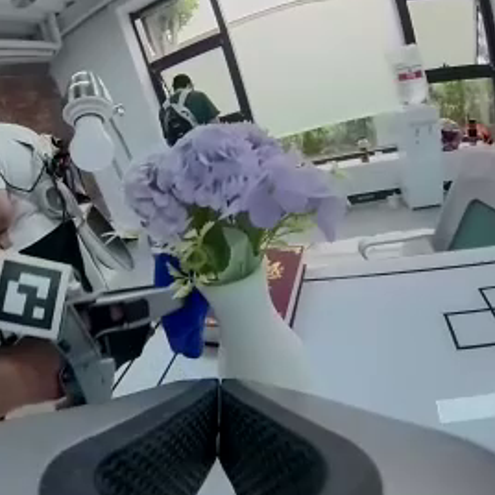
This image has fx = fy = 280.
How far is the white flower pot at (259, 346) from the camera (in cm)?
23.8
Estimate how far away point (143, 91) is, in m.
2.709
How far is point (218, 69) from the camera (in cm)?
265.8
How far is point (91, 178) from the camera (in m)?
3.179
